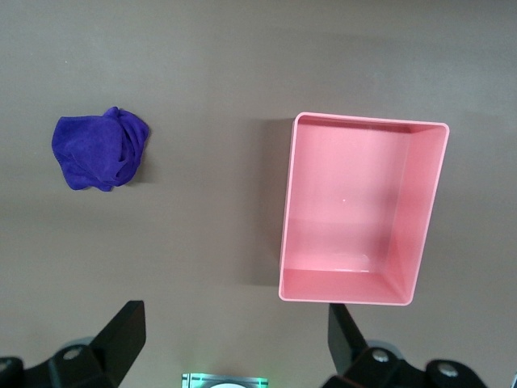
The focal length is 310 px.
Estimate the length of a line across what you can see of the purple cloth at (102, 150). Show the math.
Physical span ≈ 16.5 cm
Opposite edges: (58, 159), (144, 142)
Apparent span = √((144 - 58)² + (159 - 142)²) = 88 px
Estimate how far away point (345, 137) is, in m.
0.574
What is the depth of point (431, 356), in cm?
70.7
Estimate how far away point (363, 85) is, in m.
0.554
